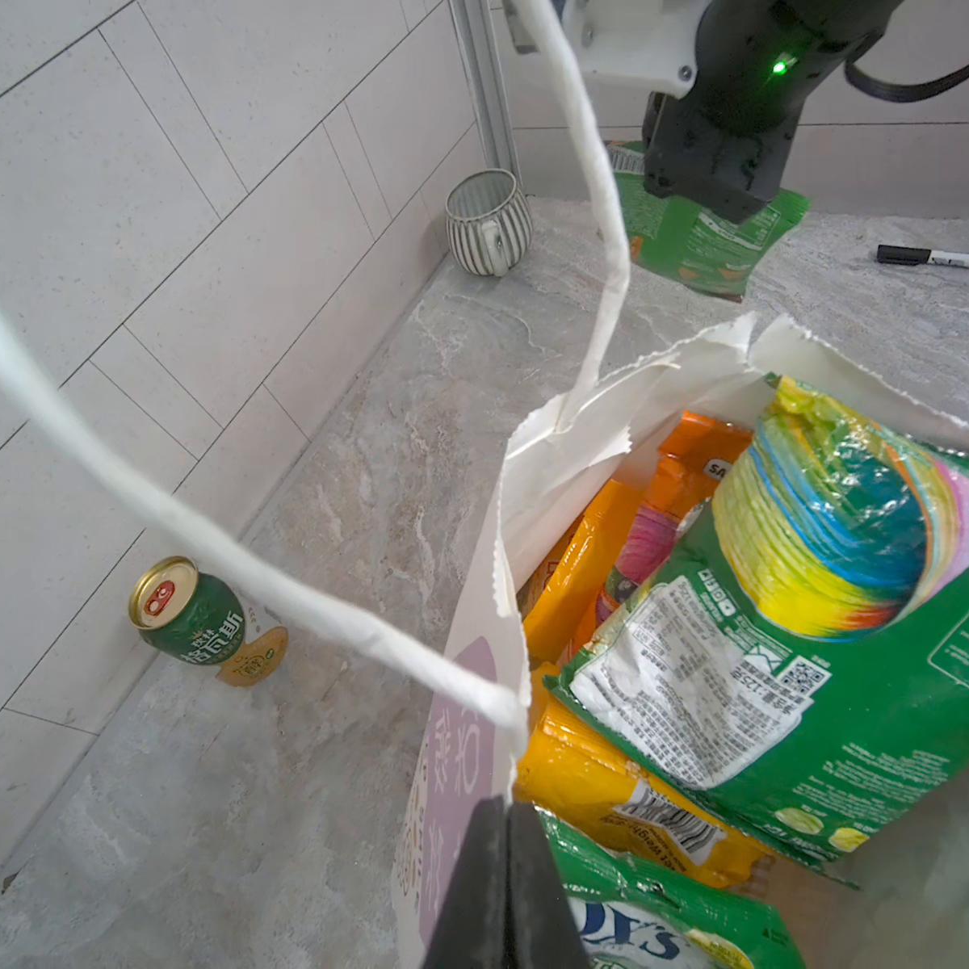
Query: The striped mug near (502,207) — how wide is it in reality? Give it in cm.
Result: 9.6 centimeters
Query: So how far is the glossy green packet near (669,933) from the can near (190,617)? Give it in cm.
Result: 34.1 centimeters
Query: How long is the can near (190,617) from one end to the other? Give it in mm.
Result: 120 millimeters
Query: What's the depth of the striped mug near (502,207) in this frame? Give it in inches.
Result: 23.6 inches
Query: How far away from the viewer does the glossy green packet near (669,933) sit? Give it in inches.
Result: 8.4 inches
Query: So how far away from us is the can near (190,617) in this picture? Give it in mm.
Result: 381 millimeters
